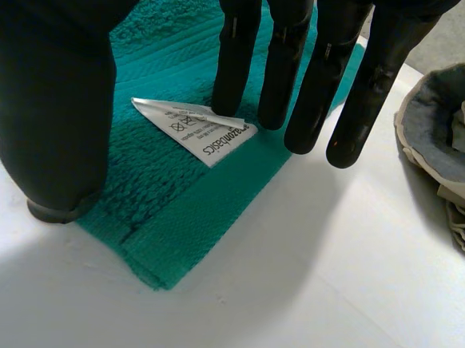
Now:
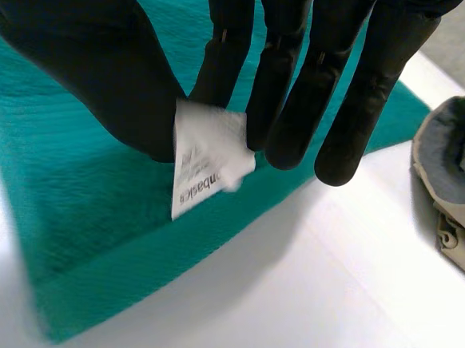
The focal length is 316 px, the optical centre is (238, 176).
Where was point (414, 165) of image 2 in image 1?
[404, 150]
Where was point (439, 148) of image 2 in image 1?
[425, 131]
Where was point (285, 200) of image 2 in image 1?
[244, 209]
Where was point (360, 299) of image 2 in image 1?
[375, 343]
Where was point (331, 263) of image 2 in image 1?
[323, 293]
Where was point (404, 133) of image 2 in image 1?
hidden
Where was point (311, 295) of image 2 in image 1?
out of view
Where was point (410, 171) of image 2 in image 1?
[400, 158]
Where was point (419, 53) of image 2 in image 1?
hidden
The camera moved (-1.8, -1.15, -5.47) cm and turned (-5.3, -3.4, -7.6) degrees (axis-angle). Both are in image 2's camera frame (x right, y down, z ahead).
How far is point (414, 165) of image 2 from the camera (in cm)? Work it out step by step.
Same point in image 1: (404, 150)
Lens distortion: small
Without the rotation = (404, 150) rotated by (5.3, 3.4, 7.6) degrees = (434, 144)
Shift in y = 144 − 165 = -21 px
Pixels from centre = 144 − 176 = -32 px
Depth = (focal length × move down − pixels from centre × move ahead) / shift = (316 × (-1.15) − (-32) × (-5.47)) / (-21) = (-363.4 − 175.04) / (-21) = -538.44 / (-21) = 25.6 cm
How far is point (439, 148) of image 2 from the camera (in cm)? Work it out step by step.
Same point in image 1: (425, 131)
Lens distortion: small
Without the rotation = (425, 131) rotated by (5.3, 3.4, 7.6) degrees = (461, 126)
Shift in x = 461 − 439 = 22 px
Pixels from centre = 461 − 238 = 223 px
Depth = (focal length × move right − pixels from centre × move ahead) / shift = (316 × (-1.8) − 223 × (-5.47)) / 22 = (-568.8 − (-1219.81)) / 22 = 651.01 / 22 = 29.6 cm
